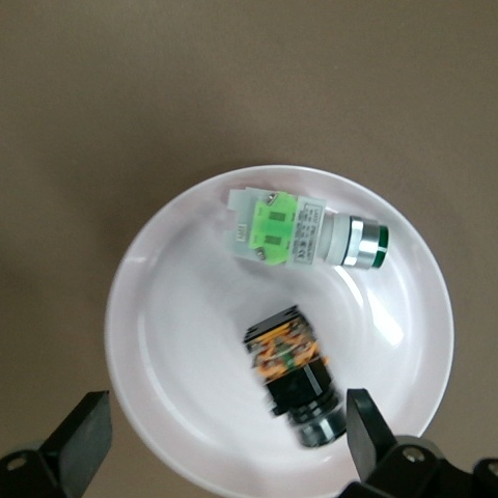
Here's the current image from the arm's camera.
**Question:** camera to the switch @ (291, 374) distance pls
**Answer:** About 8.0 inches.

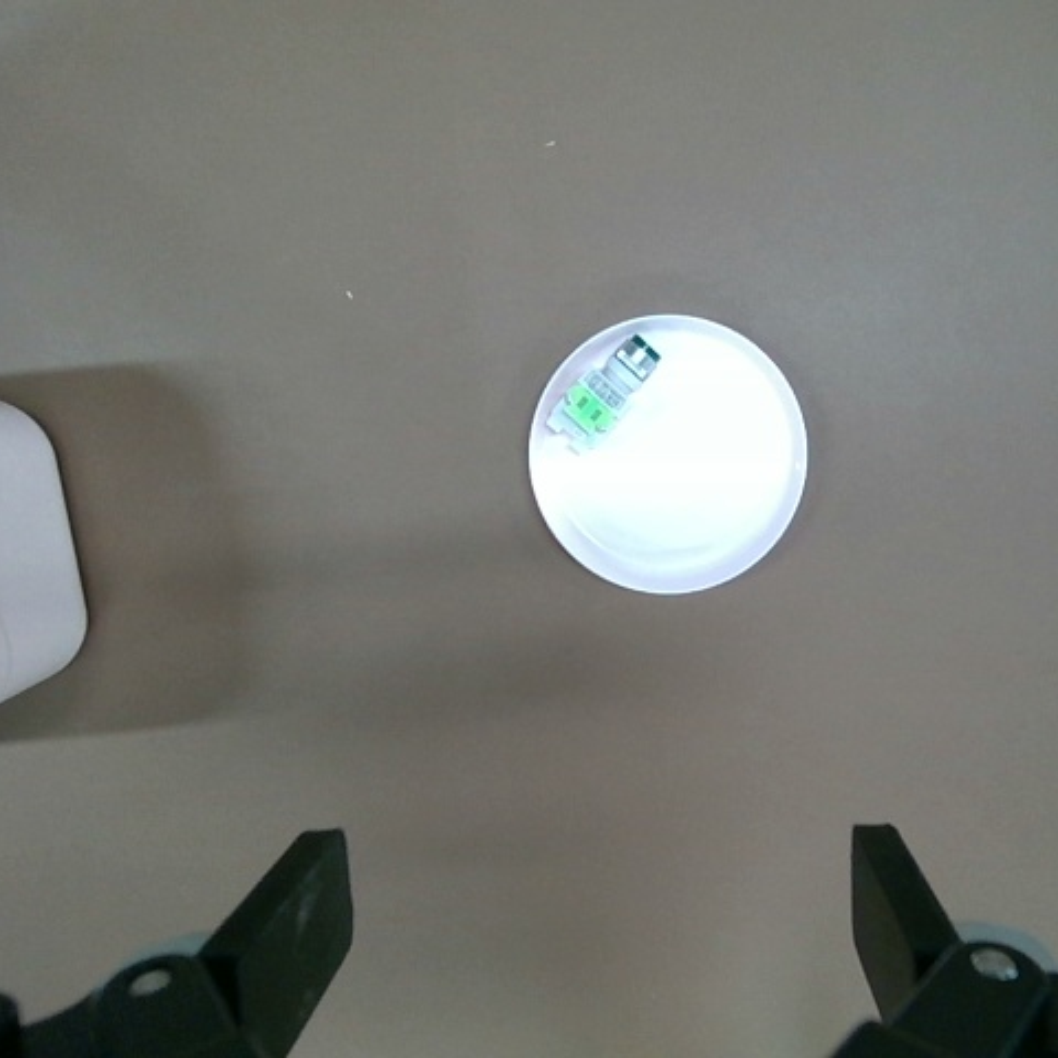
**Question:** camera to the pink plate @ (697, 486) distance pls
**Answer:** About 22.9 inches.

